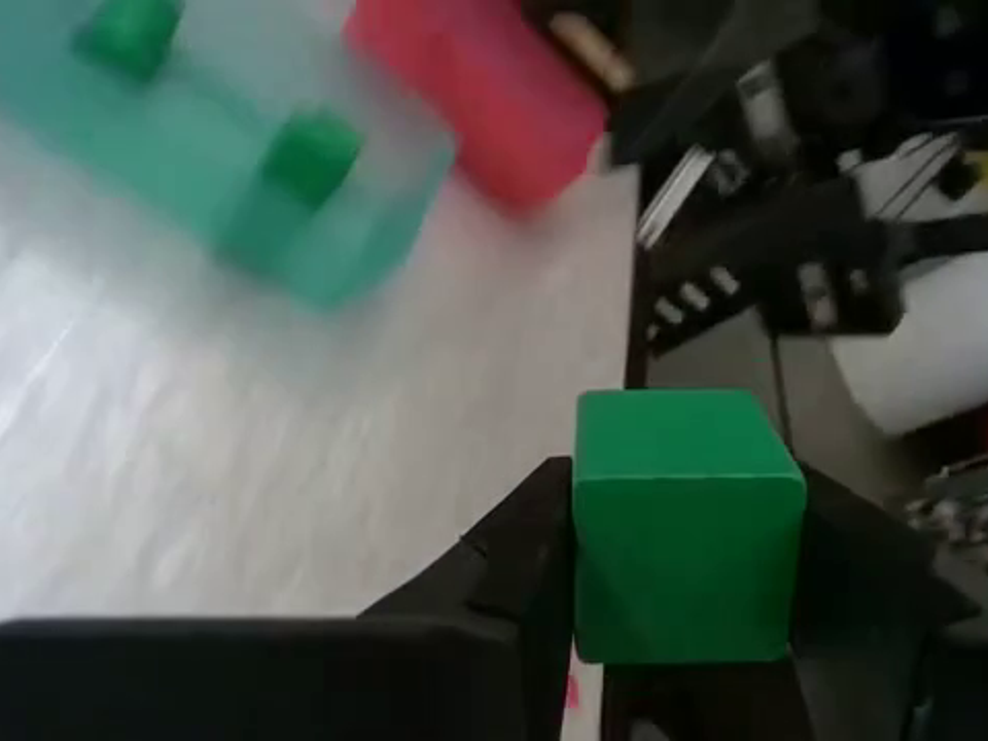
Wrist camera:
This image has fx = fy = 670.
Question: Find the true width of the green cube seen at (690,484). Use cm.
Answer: 2.9cm

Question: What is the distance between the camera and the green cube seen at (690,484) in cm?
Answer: 8.1cm

